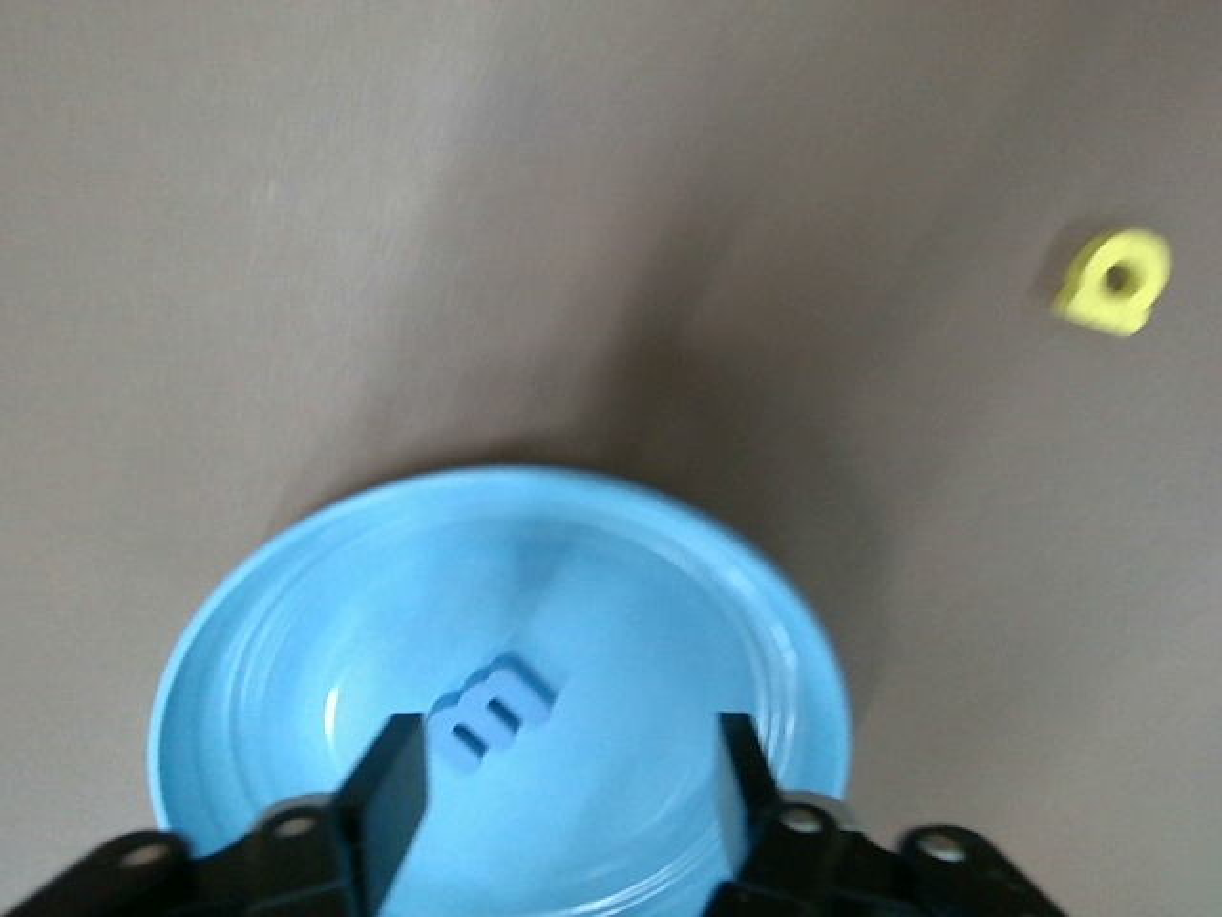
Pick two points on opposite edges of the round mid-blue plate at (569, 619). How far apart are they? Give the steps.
Actual size ≈ 18.4 cm
Opposite edges: (159, 691), (844, 691)
Size in pixels = 844 − 159 = 685 px
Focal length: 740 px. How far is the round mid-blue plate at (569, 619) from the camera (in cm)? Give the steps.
Depth = focal length × actual size ÷ size in pixels = 740 × 18.4 ÷ 685 = 19.9 cm
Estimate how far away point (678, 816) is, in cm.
24.4
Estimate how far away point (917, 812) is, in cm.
26.0
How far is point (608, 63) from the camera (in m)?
0.178
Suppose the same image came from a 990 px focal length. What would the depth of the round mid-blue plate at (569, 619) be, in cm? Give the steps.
Depth = focal length × actual size ÷ size in pixels = 990 × 18.4 ÷ 685 = 26.6 cm
